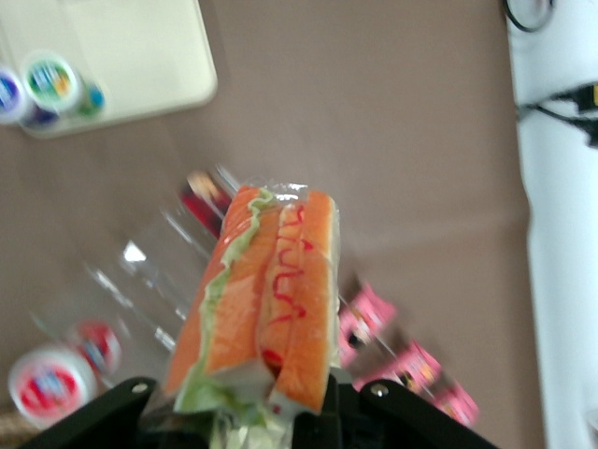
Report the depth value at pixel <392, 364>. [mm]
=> The camera is 518mm from pixel <392, 364>.
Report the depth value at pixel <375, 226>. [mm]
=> The camera is 549mm from pixel <375, 226>.
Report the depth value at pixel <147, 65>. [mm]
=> The camera is 483mm from pixel <147, 65>.
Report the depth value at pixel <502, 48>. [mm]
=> The camera is 545mm from pixel <502, 48>.
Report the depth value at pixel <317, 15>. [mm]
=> The camera is 506mm from pixel <317, 15>.
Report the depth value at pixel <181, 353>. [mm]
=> The camera is 90mm from pixel <181, 353>.
